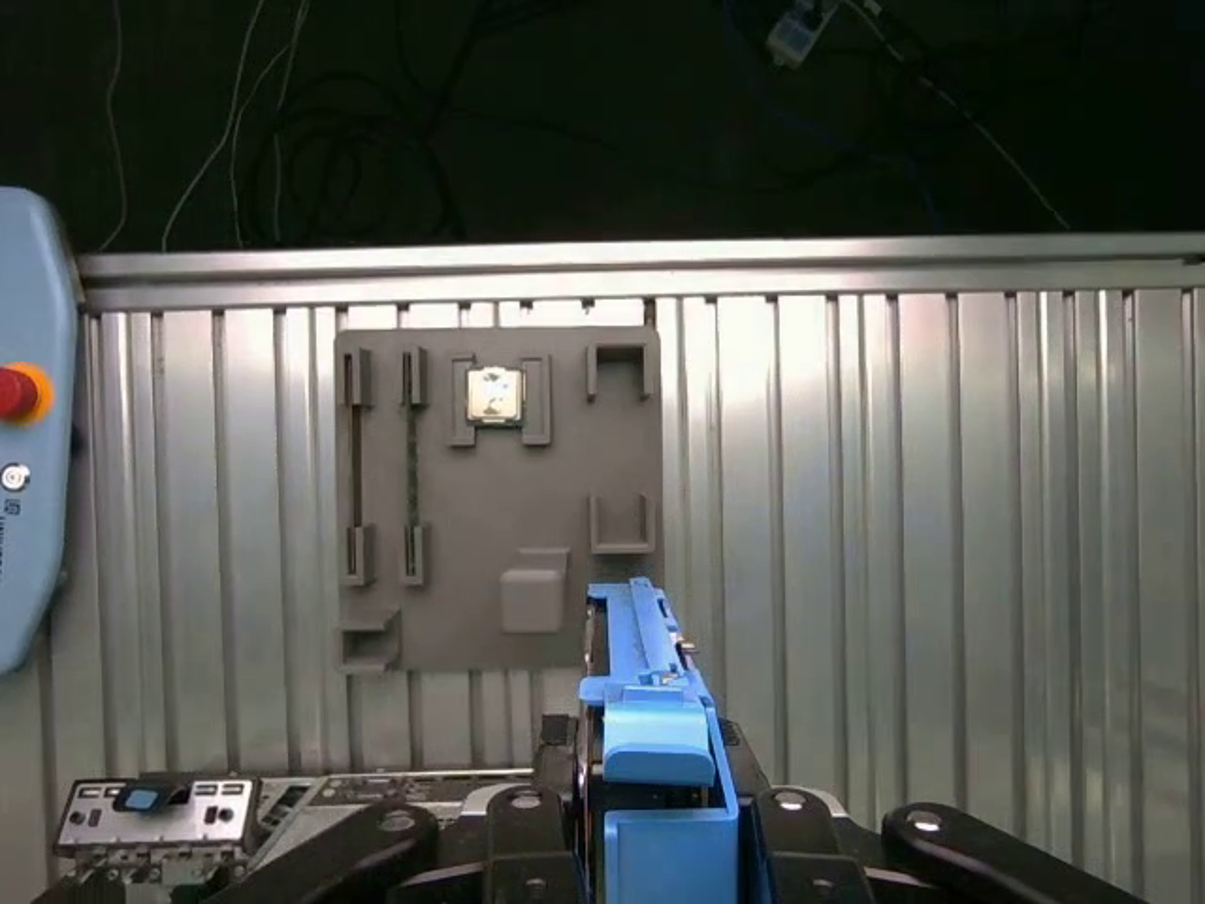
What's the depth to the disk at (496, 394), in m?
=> Maybe 0.458 meters.
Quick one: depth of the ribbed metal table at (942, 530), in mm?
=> Roughly 484 millimeters.
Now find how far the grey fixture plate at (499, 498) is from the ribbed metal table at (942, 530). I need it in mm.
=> That's roughly 288 millimeters.
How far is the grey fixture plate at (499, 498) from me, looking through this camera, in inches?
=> 18.6 inches from the camera.
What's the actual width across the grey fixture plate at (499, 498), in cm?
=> Around 20.1 centimeters across.
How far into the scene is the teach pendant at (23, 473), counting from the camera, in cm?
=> 43.8 centimeters, roughly.
